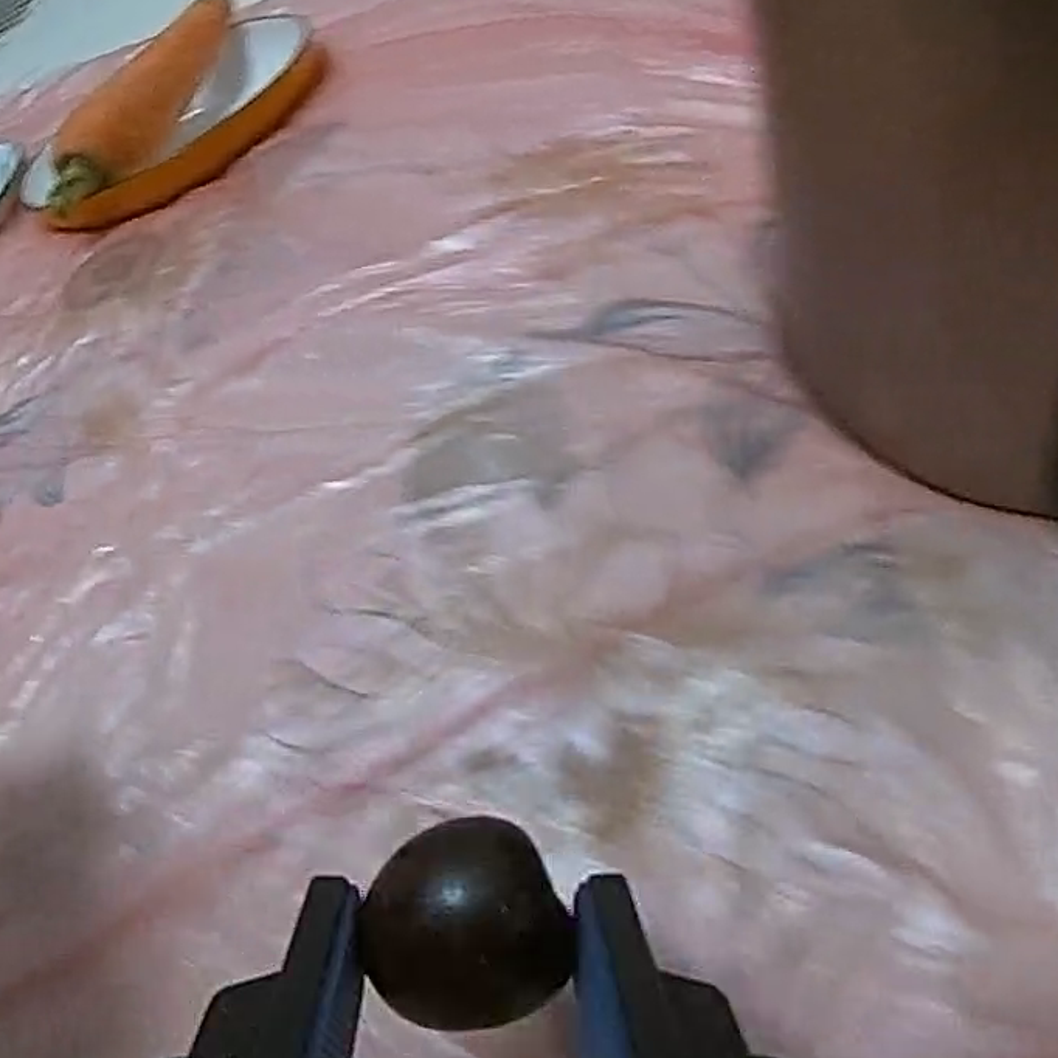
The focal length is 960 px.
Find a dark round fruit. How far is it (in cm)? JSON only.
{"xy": [461, 933], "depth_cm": 10.7}
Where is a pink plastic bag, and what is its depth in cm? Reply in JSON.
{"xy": [349, 500], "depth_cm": 24.5}
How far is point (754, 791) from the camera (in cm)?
17.2
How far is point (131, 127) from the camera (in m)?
0.379
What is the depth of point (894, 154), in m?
0.148
